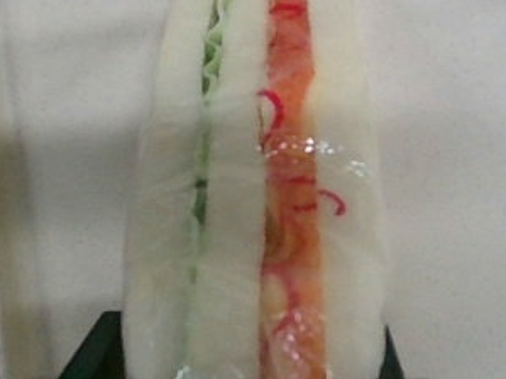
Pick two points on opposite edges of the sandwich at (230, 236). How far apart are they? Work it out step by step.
True span ≈ 5.1 cm
Edge pixels: (127, 236), (383, 236)
Apparent span = 383 - 127 = 256 px
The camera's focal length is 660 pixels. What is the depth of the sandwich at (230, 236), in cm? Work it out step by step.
Depth = focal length · true span / apparent span = 660 · 5.1 / 256 = 13.1 cm
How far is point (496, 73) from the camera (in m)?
0.196
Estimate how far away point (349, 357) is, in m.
0.119
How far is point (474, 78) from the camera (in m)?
0.196
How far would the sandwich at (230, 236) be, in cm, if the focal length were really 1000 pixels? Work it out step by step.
Depth = focal length · true span / apparent span = 1000 · 5.1 / 256 = 19.9 cm
